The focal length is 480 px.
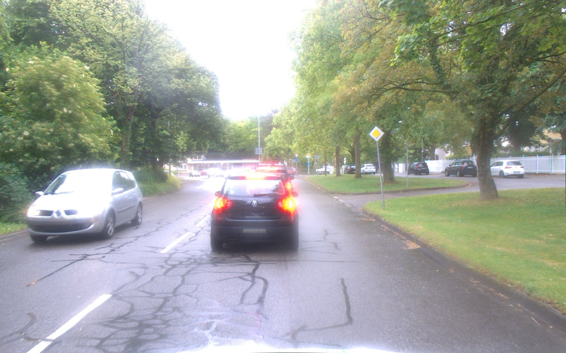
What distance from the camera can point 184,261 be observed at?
824 cm

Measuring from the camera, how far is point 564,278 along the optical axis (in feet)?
20.2

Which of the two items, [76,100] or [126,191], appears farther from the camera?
[76,100]

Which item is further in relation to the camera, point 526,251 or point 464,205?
point 464,205

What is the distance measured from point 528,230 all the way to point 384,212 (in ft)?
18.8

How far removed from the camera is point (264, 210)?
878 centimetres

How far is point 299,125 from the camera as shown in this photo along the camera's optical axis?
47.6 metres

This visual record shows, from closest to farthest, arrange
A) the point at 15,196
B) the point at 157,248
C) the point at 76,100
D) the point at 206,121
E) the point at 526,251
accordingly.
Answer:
the point at 526,251 < the point at 157,248 < the point at 15,196 < the point at 76,100 < the point at 206,121

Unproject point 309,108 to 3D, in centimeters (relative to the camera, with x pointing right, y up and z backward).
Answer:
(191, 552, -4248)

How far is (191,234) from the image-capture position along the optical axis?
11609 millimetres

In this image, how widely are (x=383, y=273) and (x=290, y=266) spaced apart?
1564 millimetres

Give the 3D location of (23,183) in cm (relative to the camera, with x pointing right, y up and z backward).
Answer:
(-822, -29, -1481)

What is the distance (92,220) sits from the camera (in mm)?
11214

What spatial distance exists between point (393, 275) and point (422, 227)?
16.8ft

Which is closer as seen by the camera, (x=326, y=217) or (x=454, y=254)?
(x=454, y=254)

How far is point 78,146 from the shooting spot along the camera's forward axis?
17.5 m

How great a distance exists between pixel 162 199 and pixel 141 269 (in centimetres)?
2034

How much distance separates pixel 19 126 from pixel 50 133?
1073mm

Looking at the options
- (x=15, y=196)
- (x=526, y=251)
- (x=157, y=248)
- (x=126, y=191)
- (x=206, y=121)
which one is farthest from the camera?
(x=206, y=121)

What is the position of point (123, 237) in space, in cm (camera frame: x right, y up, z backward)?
(-397, -147, -1147)

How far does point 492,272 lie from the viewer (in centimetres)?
701

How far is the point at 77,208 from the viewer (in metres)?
11.1

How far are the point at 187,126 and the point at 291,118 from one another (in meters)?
10.9
